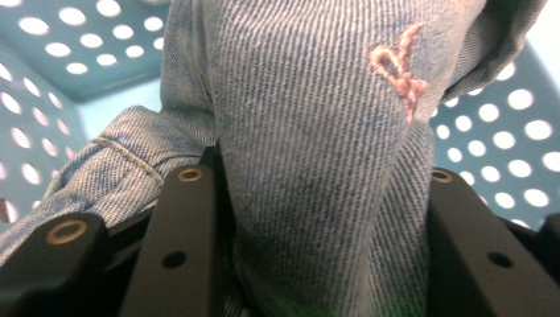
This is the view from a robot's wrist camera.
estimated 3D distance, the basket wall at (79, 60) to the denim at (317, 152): 0.144 m.
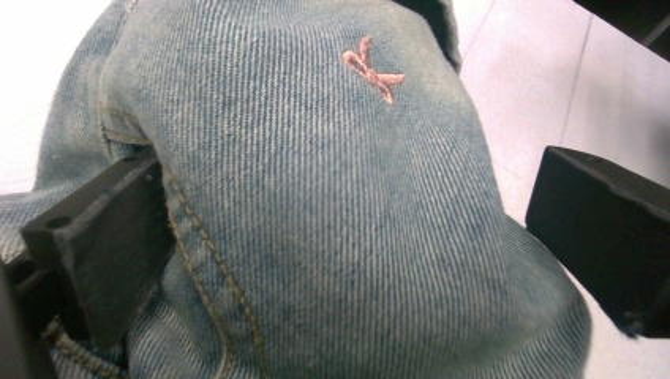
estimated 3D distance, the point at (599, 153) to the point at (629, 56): 0.149 m.
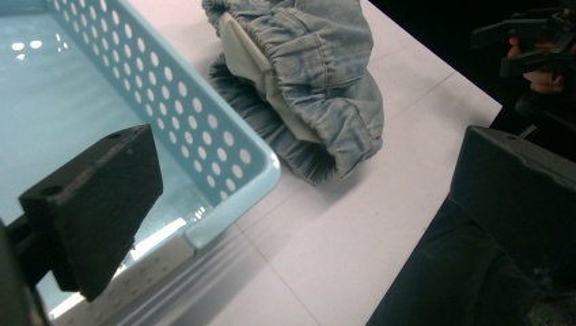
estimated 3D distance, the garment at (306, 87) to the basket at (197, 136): 0.105 m.
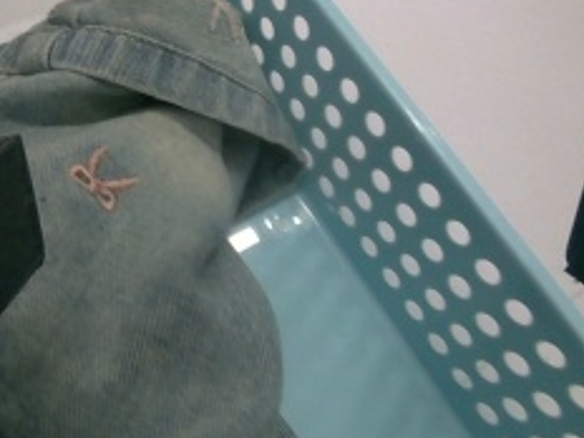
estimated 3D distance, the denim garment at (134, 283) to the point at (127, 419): 0.032 m.
